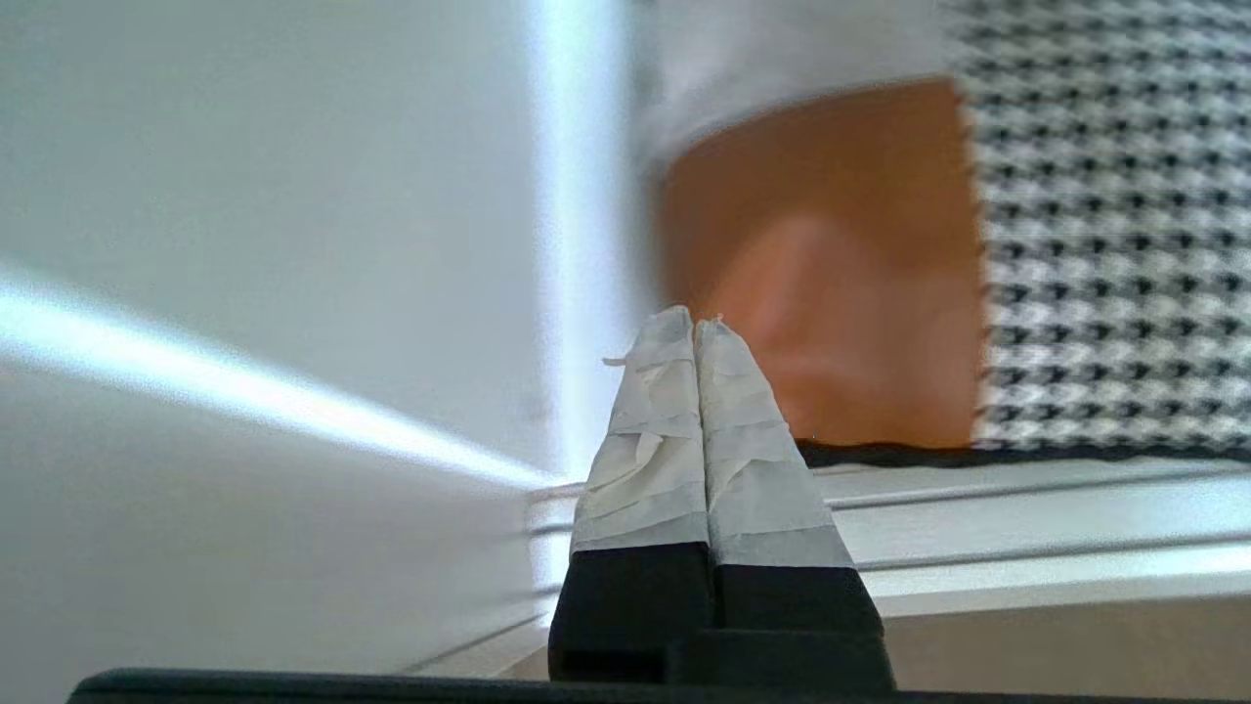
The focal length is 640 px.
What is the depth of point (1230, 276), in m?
0.32
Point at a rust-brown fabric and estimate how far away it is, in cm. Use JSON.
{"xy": [818, 213], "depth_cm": 34.1}
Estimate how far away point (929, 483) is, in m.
0.42
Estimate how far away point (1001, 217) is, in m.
0.34
